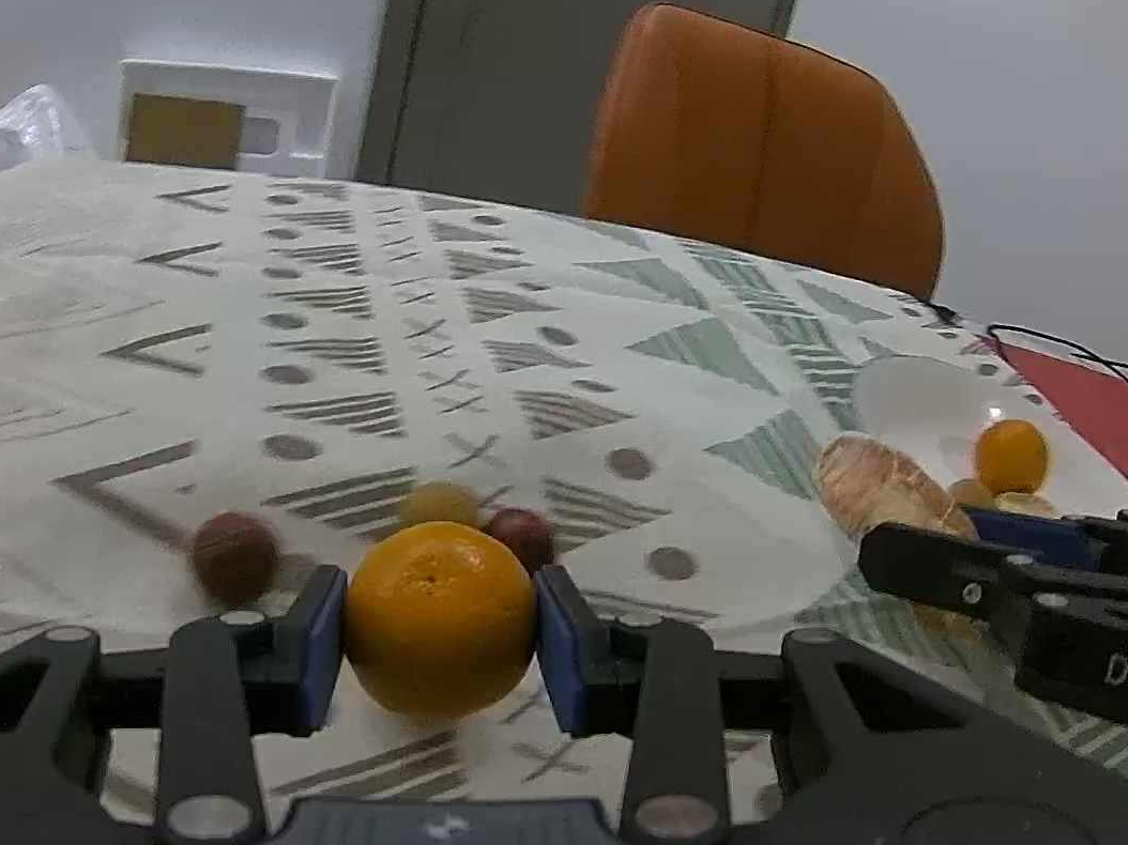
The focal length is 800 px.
1. Which direction, right or left, must x grow across the image so that the red fruit located at column 234, row 552 gets a smaller x than the yellow-green fruit located at column 437, row 500?
right
2. Were the wrist camera rolled upside down about its lens axis, would the yellow-green fruit located at column 437, row 500 show up to the right or left of the red fruit located at column 234, row 552?
left
